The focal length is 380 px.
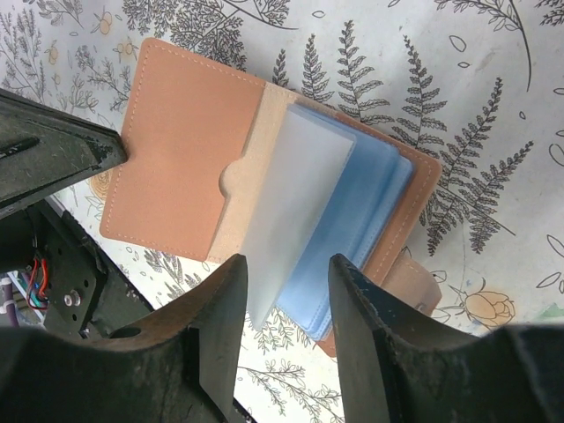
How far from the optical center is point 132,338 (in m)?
0.069

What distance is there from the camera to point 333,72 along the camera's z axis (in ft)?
0.608

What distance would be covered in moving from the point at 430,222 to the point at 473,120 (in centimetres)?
4.7

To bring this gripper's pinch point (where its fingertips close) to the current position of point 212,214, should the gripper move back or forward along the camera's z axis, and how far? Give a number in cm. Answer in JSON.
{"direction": "forward", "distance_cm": 5.9}

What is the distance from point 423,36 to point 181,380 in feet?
0.535

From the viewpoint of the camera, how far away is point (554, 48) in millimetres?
139

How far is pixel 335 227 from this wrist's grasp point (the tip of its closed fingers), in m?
0.026

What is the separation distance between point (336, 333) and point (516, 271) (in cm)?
8.9

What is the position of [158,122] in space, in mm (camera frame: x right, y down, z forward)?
(-60, -43, 185)

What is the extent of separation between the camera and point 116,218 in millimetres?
200

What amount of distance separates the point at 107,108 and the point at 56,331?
0.214 m

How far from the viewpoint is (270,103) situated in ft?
0.615

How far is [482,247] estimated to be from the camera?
0.161 m

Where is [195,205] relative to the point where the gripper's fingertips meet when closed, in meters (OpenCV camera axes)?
(-0.048, -0.023, 0.055)

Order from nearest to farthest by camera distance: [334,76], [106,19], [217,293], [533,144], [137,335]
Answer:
[137,335] → [217,293] → [533,144] → [334,76] → [106,19]

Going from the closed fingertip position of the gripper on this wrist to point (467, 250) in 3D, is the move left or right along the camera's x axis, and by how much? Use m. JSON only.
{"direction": "right", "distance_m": 0.079}

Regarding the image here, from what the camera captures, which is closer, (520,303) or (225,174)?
(520,303)

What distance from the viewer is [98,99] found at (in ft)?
0.920

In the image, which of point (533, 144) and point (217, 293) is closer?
point (217, 293)

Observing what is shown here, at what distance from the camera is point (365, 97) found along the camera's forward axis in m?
0.179

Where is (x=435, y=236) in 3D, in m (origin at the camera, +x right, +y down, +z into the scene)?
(0.070, 0.011, 0.171)

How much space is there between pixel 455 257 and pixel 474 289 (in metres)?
0.016

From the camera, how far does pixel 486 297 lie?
16.3 centimetres

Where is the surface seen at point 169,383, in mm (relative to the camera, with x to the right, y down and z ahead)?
(-17, 26, 56)

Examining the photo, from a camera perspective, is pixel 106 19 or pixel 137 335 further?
pixel 106 19

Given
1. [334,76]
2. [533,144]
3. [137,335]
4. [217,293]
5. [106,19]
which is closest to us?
[137,335]

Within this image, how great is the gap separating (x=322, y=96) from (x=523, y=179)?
97 mm
